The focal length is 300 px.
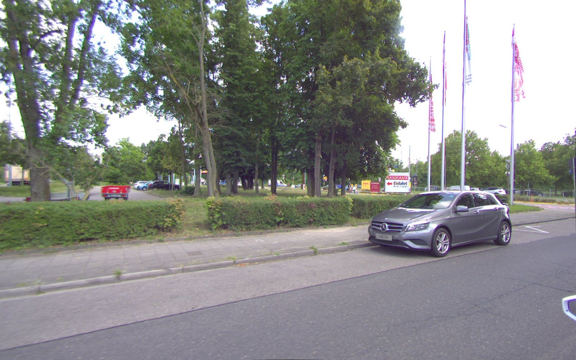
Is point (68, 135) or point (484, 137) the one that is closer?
point (68, 135)

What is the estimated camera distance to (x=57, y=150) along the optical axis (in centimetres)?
985

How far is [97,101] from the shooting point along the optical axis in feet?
38.4

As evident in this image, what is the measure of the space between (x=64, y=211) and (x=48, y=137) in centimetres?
507

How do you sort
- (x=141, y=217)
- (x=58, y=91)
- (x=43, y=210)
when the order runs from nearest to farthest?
(x=43, y=210) < (x=141, y=217) < (x=58, y=91)

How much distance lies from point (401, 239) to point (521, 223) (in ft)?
29.4

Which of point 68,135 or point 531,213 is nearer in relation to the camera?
point 68,135

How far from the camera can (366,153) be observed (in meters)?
28.5

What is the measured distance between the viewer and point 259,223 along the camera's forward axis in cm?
874

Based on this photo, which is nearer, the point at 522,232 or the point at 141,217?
the point at 141,217

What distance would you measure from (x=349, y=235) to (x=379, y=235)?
1.79 metres

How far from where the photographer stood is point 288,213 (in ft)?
30.2

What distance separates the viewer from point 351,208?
1185 centimetres

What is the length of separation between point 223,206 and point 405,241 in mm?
4771

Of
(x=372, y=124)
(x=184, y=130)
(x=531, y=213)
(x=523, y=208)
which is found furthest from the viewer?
(x=184, y=130)

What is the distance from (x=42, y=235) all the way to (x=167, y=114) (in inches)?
1098

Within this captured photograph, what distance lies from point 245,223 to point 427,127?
2173 centimetres

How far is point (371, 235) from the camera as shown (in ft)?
23.8

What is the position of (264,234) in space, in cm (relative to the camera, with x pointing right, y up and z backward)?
(-73, -144, -850)

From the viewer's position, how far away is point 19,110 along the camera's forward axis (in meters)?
11.3

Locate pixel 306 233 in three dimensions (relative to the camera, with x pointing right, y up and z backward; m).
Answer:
(0.49, -1.46, -8.67)

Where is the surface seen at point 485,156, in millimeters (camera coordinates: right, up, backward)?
(46924, 5861, -70886)

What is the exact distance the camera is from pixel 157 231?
7592mm
